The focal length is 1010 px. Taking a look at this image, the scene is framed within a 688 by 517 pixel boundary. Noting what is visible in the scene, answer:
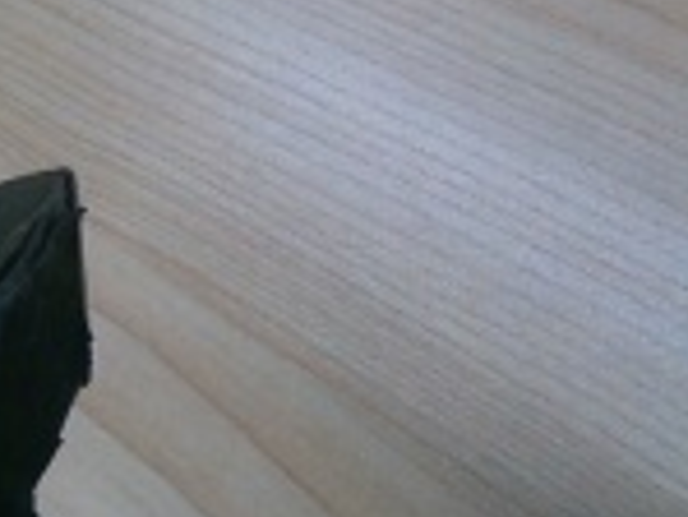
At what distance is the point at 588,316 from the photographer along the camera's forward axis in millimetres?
154

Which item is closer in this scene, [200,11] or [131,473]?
[131,473]

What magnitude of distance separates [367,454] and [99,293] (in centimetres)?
5.4

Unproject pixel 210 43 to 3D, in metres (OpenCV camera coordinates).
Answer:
(-0.026, -0.042, 0.191)

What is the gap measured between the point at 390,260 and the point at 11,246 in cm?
8.8

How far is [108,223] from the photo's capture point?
0.583 feet

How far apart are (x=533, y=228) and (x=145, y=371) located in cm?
6.6

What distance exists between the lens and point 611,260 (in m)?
0.16

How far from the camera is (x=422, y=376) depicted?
0.15 m

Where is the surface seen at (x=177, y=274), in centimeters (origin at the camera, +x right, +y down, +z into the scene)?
(-2.8, 0.2, 17.1)

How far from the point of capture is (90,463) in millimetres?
159

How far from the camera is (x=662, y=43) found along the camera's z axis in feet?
0.56

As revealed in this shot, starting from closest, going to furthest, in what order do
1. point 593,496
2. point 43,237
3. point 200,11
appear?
point 43,237 → point 593,496 → point 200,11

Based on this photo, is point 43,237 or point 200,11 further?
point 200,11

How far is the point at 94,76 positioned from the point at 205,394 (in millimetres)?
71

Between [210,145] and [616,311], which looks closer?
[616,311]

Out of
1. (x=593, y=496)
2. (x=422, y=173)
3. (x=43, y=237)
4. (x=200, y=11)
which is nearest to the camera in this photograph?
(x=43, y=237)

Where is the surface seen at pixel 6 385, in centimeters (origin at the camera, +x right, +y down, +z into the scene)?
(-2.6, 1.0, 7.8)

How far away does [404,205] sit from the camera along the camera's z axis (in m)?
0.17

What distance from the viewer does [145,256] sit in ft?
0.57

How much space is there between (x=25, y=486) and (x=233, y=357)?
0.258 ft

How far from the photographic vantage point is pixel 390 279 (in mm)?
163

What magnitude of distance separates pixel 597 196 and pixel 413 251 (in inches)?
1.22
